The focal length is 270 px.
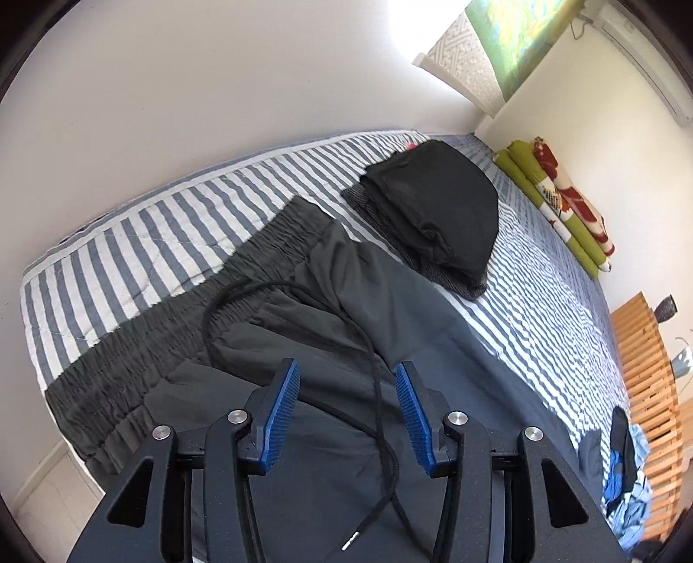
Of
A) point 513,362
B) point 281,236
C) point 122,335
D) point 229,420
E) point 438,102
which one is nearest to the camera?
point 229,420

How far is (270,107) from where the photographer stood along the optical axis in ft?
0.950

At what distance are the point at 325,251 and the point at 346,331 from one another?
0.080m

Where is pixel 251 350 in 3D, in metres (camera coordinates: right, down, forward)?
(-0.066, 0.040, 0.179)

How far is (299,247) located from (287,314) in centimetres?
7.5

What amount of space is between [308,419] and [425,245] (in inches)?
9.23

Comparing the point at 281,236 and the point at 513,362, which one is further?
the point at 513,362

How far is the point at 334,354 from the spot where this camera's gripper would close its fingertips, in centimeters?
6.9

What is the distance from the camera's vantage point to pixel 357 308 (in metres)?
0.219

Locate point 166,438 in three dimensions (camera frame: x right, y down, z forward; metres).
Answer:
(-0.053, 0.043, 0.057)

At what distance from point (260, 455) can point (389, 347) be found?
16.0 cm

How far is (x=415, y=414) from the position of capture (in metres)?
0.081

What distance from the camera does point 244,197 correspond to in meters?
0.276

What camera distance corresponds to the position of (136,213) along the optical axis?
8.14 inches

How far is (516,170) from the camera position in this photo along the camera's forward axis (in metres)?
1.176

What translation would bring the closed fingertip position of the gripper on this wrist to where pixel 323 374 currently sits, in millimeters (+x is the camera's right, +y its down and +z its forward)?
(-15, 20, 48)

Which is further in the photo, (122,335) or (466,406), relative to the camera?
(466,406)

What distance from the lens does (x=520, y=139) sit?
1.238 m

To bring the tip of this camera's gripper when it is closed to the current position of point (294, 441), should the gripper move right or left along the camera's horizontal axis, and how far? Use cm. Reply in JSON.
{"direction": "left", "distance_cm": 3.2}

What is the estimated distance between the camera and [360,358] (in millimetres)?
200

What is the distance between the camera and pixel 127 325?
0.496ft

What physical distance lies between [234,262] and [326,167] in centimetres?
24.0

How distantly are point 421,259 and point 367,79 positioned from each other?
14.13 inches

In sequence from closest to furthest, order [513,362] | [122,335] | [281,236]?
[122,335] < [281,236] < [513,362]

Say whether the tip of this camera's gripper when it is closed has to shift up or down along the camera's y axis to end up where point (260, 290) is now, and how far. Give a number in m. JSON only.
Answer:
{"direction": "up", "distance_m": 0.038}

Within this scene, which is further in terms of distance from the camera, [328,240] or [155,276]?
[328,240]

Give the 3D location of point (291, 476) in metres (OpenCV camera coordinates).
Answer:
(-0.034, 0.114, 0.138)
